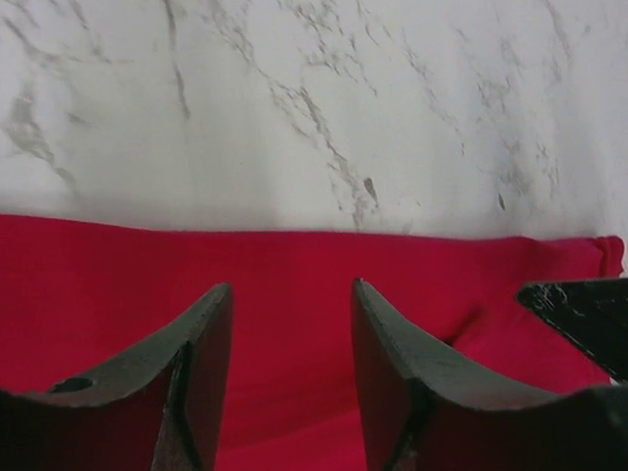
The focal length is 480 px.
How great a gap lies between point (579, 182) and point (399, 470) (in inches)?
16.59

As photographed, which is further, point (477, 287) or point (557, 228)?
point (557, 228)

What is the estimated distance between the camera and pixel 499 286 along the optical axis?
1.134 ft

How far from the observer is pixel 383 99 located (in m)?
0.310

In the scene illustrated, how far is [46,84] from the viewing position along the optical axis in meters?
0.204

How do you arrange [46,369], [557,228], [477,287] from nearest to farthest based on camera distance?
[46,369] < [477,287] < [557,228]

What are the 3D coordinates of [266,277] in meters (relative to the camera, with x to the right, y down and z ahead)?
(-0.025, 0.022, 0.252)

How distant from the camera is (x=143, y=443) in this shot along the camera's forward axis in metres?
0.061

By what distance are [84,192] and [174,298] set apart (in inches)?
2.50

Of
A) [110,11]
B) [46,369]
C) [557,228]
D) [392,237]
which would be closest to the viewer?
[46,369]

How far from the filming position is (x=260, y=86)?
0.859 ft

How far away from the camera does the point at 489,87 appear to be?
0.369 metres

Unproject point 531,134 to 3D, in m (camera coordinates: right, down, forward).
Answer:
(0.177, -0.082, 0.395)

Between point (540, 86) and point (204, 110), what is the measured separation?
30.2 cm

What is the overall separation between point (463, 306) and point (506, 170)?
119 mm

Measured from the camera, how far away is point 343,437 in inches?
10.77

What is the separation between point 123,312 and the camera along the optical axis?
8.36 inches

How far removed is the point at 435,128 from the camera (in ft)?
1.096

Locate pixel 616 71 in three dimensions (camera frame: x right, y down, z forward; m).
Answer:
(0.298, -0.162, 0.479)

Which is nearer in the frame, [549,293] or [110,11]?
[110,11]

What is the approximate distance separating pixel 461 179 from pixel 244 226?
174mm

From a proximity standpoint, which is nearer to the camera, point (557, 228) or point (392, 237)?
point (392, 237)
